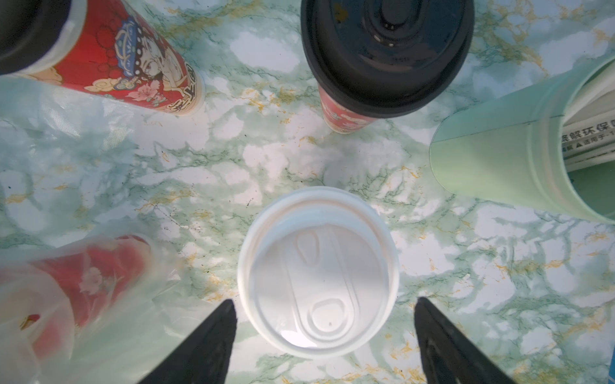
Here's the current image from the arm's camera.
Tell me the distance between the camera and pixel 511,120. Give it in inches. Round it.
Answer: 7 inches
Quick check: how far is pixel 233,334 from pixel 153,50, in inches? Round it.
Answer: 8 inches
Compute the depth of pixel 233,334 in camera coordinates. Give it in inches. Round it.
Answer: 4 inches
Find the difference in distance from the camera, pixel 120,238 versus pixel 153,50. Give it in inches. Round it.
Answer: 3 inches
